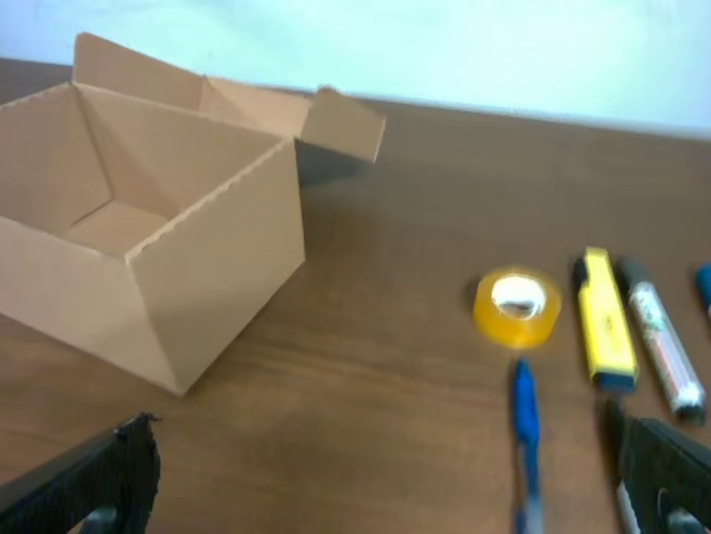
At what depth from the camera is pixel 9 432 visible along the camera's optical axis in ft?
0.873

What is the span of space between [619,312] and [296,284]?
0.729 ft

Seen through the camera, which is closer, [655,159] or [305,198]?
[305,198]

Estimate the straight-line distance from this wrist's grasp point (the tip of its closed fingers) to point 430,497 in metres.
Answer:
0.163

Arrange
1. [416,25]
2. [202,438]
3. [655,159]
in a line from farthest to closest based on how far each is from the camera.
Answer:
[416,25] → [655,159] → [202,438]

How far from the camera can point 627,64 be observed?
0.509 meters

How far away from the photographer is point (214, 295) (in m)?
0.276

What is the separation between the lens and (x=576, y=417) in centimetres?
26.4

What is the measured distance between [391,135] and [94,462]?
0.488 meters

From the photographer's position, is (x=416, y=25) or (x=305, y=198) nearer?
(x=305, y=198)

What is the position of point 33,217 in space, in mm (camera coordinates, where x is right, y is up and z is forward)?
(-237, 37, 372)

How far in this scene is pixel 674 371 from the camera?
0.269 m

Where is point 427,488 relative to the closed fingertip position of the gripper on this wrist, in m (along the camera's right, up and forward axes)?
(0.028, -0.076, 0.142)

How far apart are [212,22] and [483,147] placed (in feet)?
1.190

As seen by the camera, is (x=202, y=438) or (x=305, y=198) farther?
(x=305, y=198)

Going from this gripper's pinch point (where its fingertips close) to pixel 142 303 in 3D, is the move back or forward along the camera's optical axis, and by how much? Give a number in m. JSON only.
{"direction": "forward", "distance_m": 0.133}

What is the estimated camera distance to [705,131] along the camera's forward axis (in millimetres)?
533

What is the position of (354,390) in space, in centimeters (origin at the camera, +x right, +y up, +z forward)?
(0.0, -7.2, 28.1)

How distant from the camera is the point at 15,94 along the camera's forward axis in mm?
601

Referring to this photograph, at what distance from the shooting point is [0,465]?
0.253m

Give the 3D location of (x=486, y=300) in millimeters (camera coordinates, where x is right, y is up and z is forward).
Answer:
(87, -22, 311)

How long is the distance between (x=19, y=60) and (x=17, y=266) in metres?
0.579

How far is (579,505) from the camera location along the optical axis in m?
0.228

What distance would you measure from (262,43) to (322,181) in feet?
0.828

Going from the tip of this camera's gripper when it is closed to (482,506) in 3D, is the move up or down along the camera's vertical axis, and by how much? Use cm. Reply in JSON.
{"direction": "down", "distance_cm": 8.2}

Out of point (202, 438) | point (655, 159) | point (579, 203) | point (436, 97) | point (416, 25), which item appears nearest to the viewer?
point (202, 438)

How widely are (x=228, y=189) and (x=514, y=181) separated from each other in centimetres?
29.9
